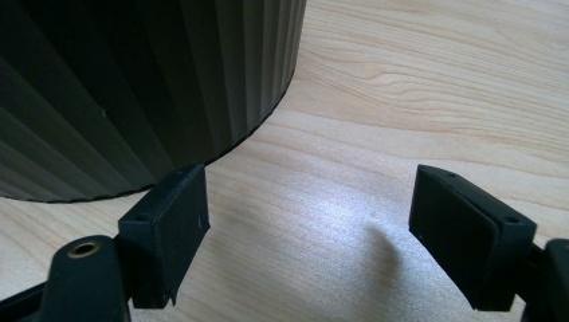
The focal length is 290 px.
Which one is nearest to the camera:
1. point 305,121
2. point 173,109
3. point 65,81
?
point 65,81

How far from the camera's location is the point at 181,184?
0.244 ft

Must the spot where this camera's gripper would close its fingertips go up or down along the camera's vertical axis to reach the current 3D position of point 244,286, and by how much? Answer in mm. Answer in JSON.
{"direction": "down", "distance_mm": 35}

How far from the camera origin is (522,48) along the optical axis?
0.175 meters

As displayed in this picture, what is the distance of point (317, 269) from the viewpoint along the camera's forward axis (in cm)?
10.4

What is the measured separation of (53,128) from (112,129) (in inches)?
0.52

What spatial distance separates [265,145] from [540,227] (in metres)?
0.117

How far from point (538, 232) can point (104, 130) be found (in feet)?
0.526

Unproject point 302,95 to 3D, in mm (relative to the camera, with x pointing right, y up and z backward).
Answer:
(10, 33, -147)

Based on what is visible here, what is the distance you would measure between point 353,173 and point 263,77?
0.055m

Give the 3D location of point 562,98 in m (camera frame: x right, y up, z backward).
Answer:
(0.149, 0.034, -0.154)

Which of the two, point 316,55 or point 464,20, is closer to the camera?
point 316,55

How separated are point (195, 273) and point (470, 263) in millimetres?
83

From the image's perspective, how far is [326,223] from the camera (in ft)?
0.370

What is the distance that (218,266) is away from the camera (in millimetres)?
103

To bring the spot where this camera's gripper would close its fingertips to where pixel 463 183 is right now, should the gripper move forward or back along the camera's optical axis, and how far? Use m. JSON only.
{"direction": "back", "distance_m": 0.034}

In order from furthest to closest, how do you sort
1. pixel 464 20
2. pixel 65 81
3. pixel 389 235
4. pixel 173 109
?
pixel 464 20, pixel 389 235, pixel 173 109, pixel 65 81

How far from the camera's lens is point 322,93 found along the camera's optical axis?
148mm

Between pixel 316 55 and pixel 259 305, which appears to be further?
pixel 316 55

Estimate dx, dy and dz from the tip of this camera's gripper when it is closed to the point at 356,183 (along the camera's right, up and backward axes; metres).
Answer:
(0.022, -0.001, -0.010)

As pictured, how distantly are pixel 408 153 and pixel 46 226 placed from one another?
0.490 ft

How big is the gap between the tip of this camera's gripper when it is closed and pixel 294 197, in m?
0.009

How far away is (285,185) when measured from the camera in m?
0.120

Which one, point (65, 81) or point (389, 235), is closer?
point (65, 81)

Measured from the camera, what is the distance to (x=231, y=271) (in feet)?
0.335

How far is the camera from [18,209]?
0.110 metres

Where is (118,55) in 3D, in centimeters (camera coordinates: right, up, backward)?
(-3.7, 2.4, -6.6)
